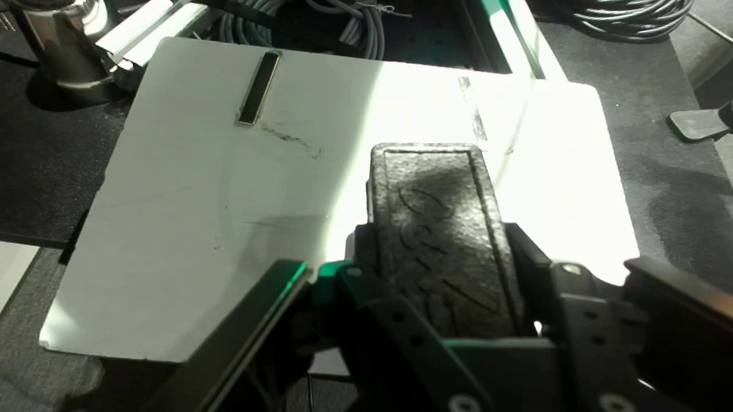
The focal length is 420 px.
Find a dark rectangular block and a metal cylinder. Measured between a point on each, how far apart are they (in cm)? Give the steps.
Dark rectangular block: pixel (430, 189), depth ≈ 15.9 cm
Metal cylinder: pixel (63, 51), depth ≈ 28.6 cm
Difference across the image ≈ 25.0 cm
Depth difference = 28.6 − 15.9 = 12.7 cm
Straight-line distance = √(difference across the image² + depth difference²) = √(25.0² + 12.7²) = 28.0 cm
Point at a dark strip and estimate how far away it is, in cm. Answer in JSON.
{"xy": [260, 88], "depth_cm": 26.7}
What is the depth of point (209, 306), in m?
0.201
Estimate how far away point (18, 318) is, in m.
1.063
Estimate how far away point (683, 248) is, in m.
0.320
